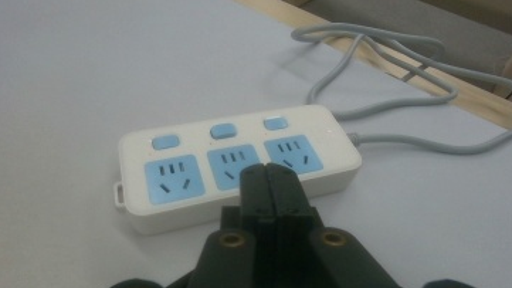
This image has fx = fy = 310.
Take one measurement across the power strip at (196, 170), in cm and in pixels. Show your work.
Physical size ≈ 17.5 cm
Endpoints: (115, 189), (346, 137)
Size in pixels = √((346 - 115)² + (189 - 137)²) = 237 px
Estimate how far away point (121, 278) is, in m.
0.186
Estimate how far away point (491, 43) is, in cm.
148.1
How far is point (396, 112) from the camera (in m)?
0.305
